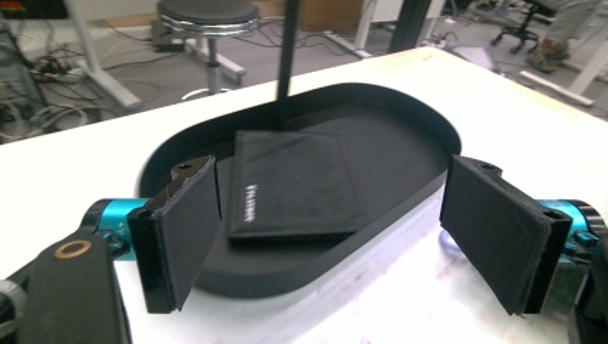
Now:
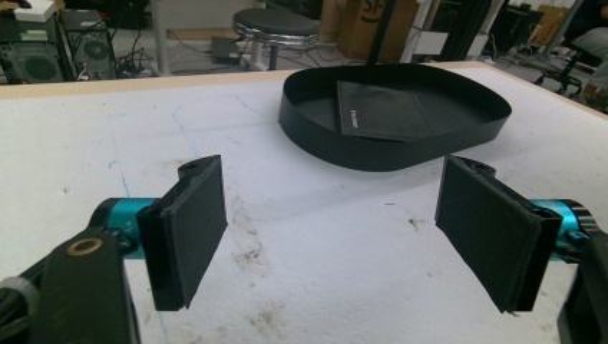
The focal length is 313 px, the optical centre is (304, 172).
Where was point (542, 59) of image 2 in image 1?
[501, 13]
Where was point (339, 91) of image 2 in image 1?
[238, 149]
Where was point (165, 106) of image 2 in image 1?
out of view
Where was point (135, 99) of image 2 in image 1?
out of view
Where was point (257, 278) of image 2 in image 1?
out of view
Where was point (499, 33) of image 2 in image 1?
out of view
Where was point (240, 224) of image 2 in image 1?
out of view
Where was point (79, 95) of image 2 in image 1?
out of view
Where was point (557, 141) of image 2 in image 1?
[517, 170]
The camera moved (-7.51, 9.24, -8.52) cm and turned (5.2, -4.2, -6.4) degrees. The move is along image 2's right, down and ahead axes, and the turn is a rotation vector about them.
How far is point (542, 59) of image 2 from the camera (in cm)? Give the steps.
Same point in image 1: (501, 13)
Lens distortion: small
With the camera's turn undone = (501, 13) rotated by (-5.2, 4.2, 6.4) degrees = (542, 64)
Disparity in y = 64 - 59 = 5 px, too small to triangulate
Depth: about 341.7 cm
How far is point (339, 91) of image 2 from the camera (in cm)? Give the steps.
Same point in image 1: (238, 149)
Lens distortion: small
With the camera's turn undone = (238, 149) rotated by (-5.2, 4.2, 6.4) degrees = (263, 172)
Disparity in y = 172 - 91 = 81 px
Pixels from centre = 172 - 172 = 0 px
Depth = (focal length * move down - pixels from centre * move ahead) / disparity = (313 * 9.24 - 0 * (-8.52)) / 81 = (2892.12 - 0) / 81 = 2892.12 / 81 = 35.7 cm
